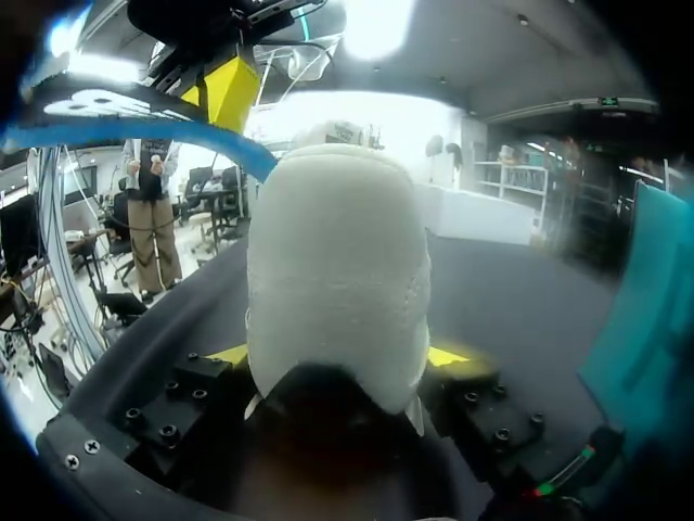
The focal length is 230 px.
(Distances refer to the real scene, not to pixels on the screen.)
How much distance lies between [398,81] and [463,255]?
194.40 inches

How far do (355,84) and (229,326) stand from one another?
5.034 meters

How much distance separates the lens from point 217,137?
7.5cm

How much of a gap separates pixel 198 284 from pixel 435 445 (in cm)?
26.9

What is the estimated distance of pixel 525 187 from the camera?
8.511 feet

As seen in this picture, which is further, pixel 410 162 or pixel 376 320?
pixel 410 162

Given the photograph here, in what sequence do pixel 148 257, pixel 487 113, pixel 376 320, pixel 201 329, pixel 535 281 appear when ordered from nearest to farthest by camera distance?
pixel 376 320 < pixel 201 329 < pixel 535 281 < pixel 148 257 < pixel 487 113

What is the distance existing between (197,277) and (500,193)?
4572mm

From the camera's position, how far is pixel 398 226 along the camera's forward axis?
6.4 centimetres

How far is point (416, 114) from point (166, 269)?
500.2 cm

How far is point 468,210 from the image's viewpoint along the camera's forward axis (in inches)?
16.88

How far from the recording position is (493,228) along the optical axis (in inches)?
17.36

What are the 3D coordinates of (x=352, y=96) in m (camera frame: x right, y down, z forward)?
(0.265, -3.365, 3.729)

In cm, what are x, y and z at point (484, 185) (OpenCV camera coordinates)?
(314.9, -170.4, 407.7)

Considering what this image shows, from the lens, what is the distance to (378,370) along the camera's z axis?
0.067 meters

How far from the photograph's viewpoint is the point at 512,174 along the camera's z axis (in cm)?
288.7

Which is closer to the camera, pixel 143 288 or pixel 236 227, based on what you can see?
pixel 143 288

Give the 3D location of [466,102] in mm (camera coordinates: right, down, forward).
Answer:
(2810, -3552, 3558)

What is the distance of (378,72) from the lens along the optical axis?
336.4 centimetres

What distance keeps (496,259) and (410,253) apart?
0.373 meters

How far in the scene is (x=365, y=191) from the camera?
62 millimetres

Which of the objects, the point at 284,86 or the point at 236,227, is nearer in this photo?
the point at 236,227

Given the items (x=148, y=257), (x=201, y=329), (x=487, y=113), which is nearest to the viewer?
(x=201, y=329)
